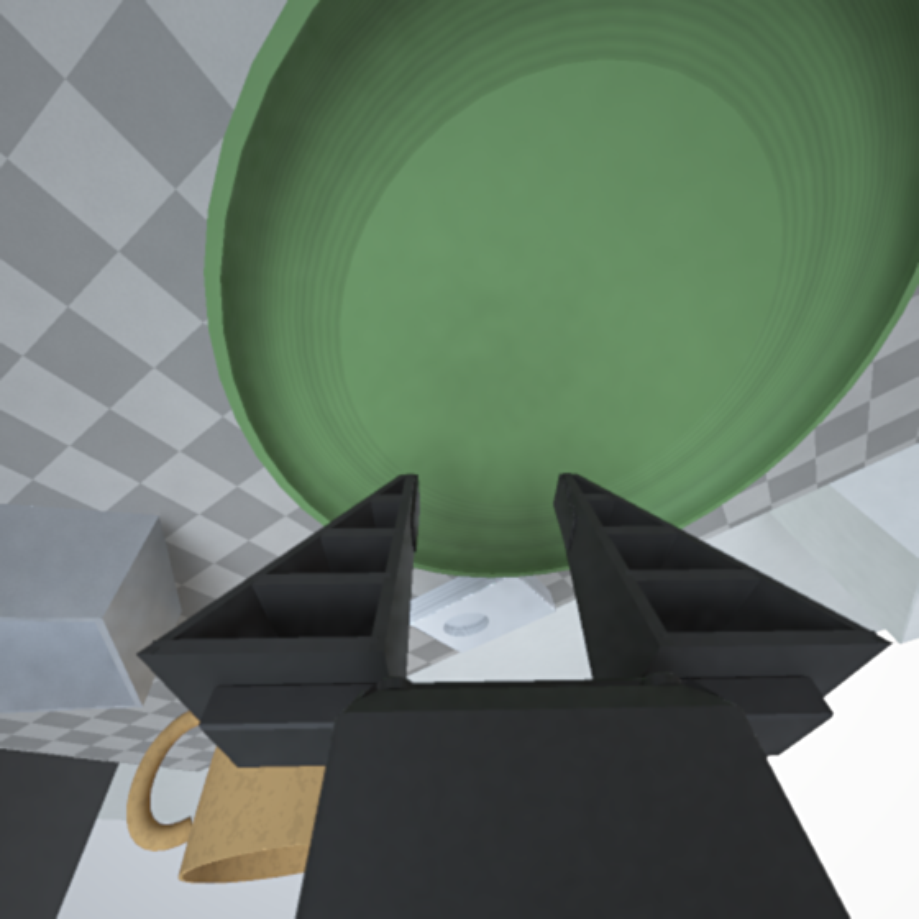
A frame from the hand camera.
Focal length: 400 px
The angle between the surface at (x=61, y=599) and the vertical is 0°.
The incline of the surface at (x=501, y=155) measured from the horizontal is 0°.
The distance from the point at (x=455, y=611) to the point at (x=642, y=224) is 192 mm.
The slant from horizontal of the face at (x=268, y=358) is 31°.
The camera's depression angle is 49°.
